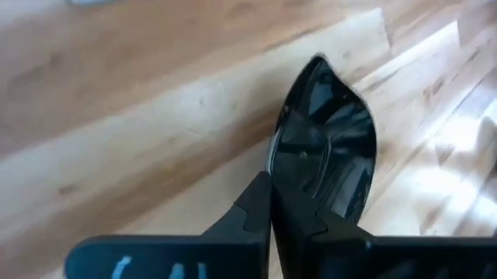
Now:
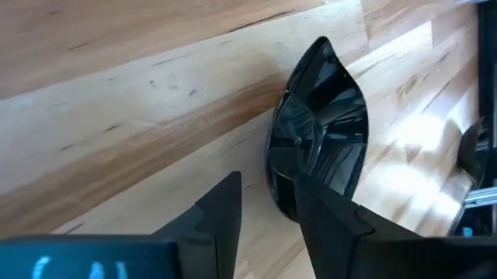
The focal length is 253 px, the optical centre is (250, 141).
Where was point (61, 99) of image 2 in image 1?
[135, 119]
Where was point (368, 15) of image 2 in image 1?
[389, 24]
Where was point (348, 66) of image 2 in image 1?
[370, 74]
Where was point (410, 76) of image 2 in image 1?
[437, 77]
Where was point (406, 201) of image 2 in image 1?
[440, 204]
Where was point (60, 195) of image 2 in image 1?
[135, 196]
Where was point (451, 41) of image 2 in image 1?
[482, 38]
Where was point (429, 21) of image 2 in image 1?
[455, 21]
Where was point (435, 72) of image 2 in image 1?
[465, 71]
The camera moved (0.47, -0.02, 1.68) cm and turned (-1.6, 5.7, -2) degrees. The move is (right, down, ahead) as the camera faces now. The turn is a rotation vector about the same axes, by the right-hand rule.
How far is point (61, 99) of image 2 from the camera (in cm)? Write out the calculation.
In image 1: (135, 119)
Lens distortion: small
Without the rotation = (135, 119) rotated by (1.6, -5.7, 2) degrees = (104, 106)
Shift in x = 104 - 61 = 43 px
Pixels from centre = 104 - 250 = -146 px
Depth = (focal length * move right - pixels from centre * move ahead) / shift = (253 * 0.47 - (-146) * 1.68) / 43 = (118.91 - (-245.28)) / 43 = 364.19 / 43 = 8.5 cm
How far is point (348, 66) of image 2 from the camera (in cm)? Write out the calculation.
In image 1: (370, 74)
Lens distortion: small
Without the rotation = (370, 74) rotated by (1.6, -5.7, 2) degrees = (343, 73)
Shift in y = 73 - 66 = 7 px, too small to triangulate
Depth by eye: about 18.2 cm
